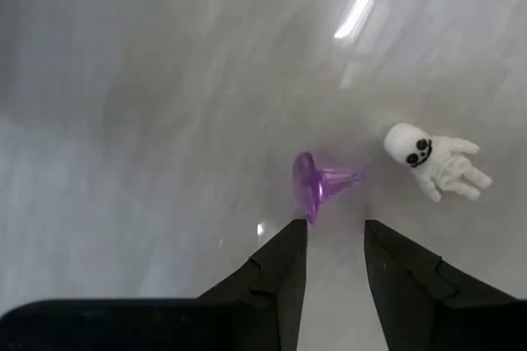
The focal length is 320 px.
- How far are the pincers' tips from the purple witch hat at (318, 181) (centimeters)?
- 2 centimeters.
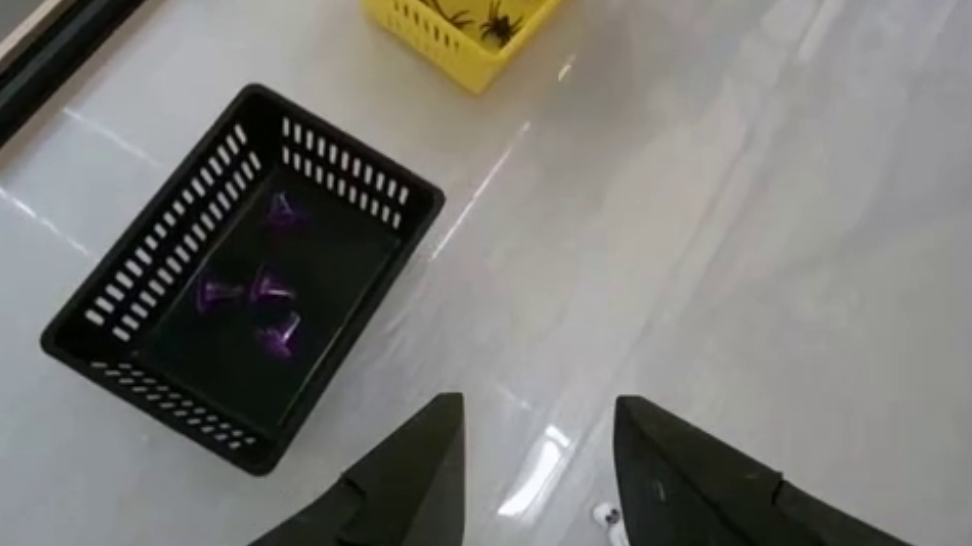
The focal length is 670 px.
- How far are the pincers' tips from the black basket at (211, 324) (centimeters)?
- 27 centimeters.
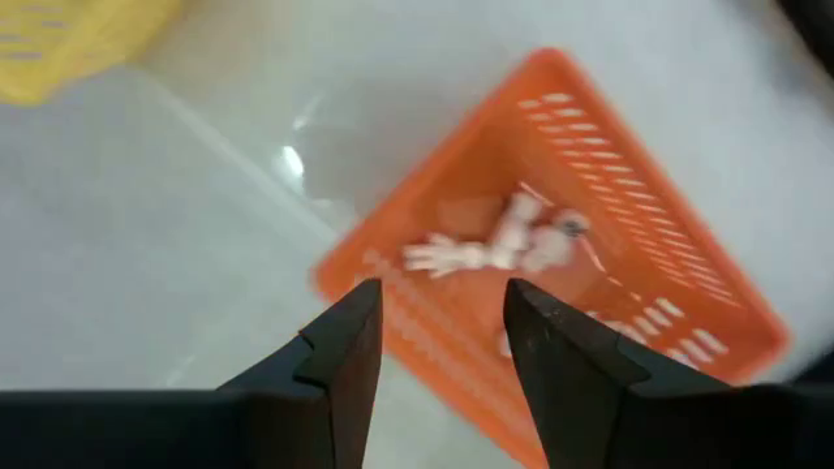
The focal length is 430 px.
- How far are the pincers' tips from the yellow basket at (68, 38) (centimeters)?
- 14 centimeters.
